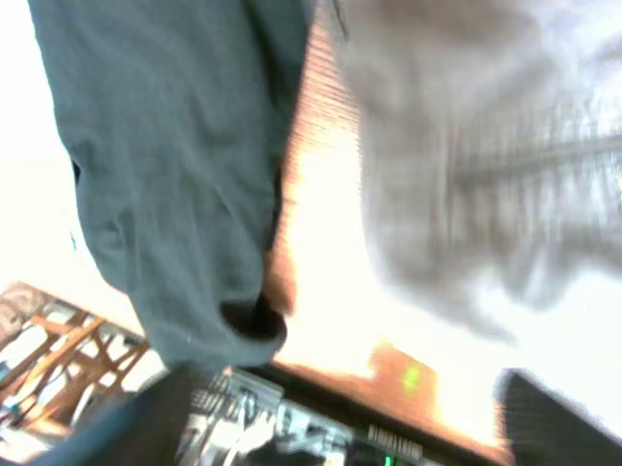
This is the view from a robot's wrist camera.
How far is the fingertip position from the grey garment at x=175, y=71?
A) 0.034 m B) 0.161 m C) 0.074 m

B) 0.161 m

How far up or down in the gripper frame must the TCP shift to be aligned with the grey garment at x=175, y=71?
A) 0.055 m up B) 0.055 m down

A) 0.055 m up

